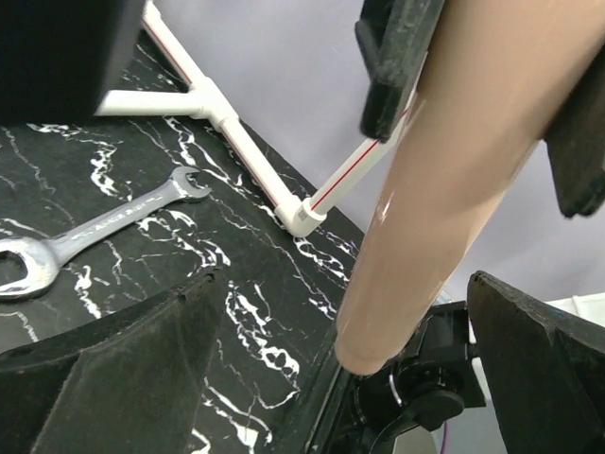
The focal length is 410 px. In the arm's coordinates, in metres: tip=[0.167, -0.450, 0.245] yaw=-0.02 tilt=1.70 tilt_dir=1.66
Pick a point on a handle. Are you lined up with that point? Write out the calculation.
Handle: pixel (451, 181)
Where the gripper would land if lowered straight down: (345, 279)
Offset right in the image ≈ -0.013 m, ignoring height (the point only appears right of the landing spot because of the viewpoint)
Offset up in the image ≈ -0.016 m, ignoring height (the point only appears above the landing spot because of the viewpoint)
Image right, in the arm's axes = (cos(yaw), sin(yaw)) = (cos(-0.02), sin(-0.02)) = (1.000, -0.020)
Image up, in the arm's axes = (-sin(yaw), cos(yaw)) = (0.020, 1.000)
Move = offset right * image right + offset up * image up = -0.013 * (1.000, -0.020) + (-0.016) * (0.020, 1.000) = (-0.013, -0.016) m
Goal = tip + move = (0.167, -0.450) + (-0.013, -0.016) = (0.154, -0.466) m
Distance to move = sqrt((-0.013)^2 + (-0.016)^2) = 0.021 m
Lined up (within 0.02 m)? 0.021 >= 0.02, so no
